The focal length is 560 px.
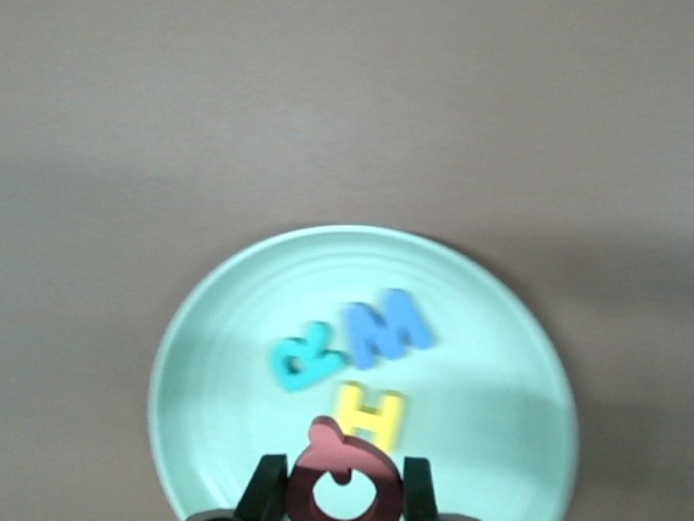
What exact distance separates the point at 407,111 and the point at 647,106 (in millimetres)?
105

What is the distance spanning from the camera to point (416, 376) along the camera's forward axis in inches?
10.47

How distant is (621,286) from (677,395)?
0.190 ft

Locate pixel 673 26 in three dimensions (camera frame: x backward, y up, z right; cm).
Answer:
(-23.3, 9.9, 13.9)

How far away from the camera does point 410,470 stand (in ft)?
0.479

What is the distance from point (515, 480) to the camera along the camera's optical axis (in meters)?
0.254

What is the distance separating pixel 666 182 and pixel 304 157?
0.542 feet

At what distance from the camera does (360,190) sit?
268 millimetres

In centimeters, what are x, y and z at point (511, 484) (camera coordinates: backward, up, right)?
(-25.6, -10.7, 7.9)

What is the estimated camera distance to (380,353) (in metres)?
0.268

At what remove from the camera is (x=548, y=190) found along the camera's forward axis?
0.820ft

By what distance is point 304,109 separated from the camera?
0.271 m

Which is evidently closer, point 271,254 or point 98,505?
point 271,254

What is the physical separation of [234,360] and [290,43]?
0.156m

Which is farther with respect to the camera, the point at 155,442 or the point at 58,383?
the point at 58,383

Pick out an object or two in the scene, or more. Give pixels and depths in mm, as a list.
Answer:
- teal letter (306, 362): 272 mm

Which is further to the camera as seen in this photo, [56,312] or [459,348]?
[56,312]

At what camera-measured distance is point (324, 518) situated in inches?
5.91
